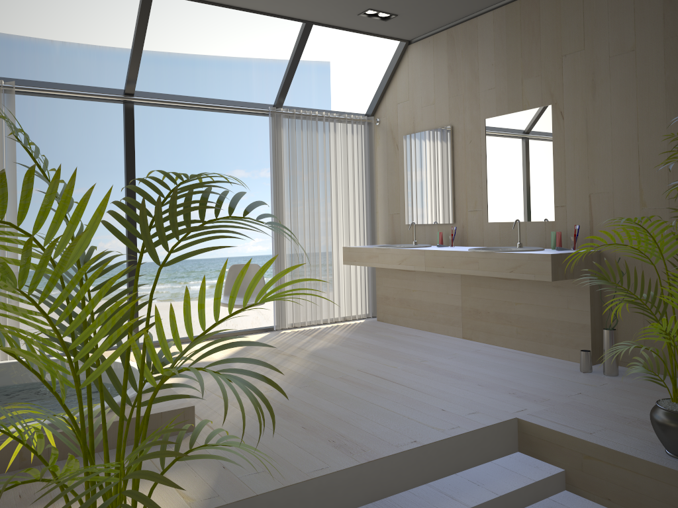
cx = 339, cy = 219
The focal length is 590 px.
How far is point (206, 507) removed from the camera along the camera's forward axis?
209 centimetres

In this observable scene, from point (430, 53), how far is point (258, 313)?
11492 millimetres

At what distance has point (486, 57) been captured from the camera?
16.0ft

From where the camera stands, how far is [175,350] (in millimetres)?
4788

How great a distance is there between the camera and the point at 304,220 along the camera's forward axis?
5654mm

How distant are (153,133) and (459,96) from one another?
37.5ft

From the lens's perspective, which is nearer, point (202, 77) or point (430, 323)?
point (430, 323)

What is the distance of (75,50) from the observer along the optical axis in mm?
14160

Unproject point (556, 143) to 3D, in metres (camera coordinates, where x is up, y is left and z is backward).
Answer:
(0.55, -1.60, -4.31)

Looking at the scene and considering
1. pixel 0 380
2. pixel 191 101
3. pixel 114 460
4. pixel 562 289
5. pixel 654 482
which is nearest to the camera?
pixel 654 482

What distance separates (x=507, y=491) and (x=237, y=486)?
1157 mm

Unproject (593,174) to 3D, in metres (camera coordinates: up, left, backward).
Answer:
(0.30, -1.77, -4.06)

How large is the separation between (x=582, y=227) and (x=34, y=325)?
3821mm

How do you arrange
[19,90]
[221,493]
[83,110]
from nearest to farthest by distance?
[221,493]
[19,90]
[83,110]

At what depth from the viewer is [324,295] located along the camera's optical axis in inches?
226

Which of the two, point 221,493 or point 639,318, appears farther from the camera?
point 639,318

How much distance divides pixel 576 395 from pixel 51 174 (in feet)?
44.2

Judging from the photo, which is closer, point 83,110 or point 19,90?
point 19,90

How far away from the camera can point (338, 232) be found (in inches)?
231

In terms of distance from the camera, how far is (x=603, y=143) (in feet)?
13.1

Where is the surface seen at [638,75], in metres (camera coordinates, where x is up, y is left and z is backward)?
(0.93, -1.94, -3.79)

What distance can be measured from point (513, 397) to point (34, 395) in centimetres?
281

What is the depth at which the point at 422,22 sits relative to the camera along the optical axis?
5.14 metres
